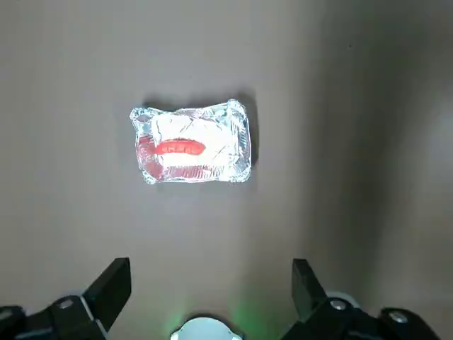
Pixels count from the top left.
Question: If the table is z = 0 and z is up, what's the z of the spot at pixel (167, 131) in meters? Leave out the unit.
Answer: 0.016

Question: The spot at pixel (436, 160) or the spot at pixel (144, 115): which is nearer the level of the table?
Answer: spot at pixel (436, 160)

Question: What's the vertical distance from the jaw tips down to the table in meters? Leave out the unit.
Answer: 0.427

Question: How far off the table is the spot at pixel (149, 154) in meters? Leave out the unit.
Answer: 0.028

